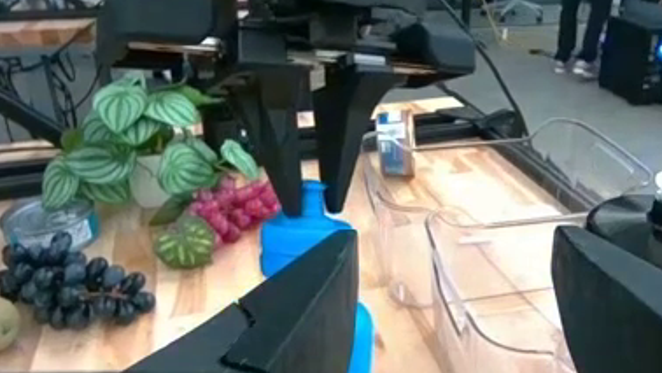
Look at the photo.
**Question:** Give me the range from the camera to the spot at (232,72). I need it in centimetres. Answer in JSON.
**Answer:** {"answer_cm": 26.2}

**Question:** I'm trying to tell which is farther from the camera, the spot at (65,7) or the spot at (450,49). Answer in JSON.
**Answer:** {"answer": "spot at (65,7)"}

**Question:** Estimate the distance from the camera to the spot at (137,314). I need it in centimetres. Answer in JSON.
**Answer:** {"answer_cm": 51.7}

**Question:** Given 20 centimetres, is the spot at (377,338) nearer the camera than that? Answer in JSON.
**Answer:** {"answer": false}

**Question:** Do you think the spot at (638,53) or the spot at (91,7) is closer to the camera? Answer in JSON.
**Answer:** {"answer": "spot at (91,7)"}

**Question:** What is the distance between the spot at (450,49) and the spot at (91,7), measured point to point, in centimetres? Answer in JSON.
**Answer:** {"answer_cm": 153.6}

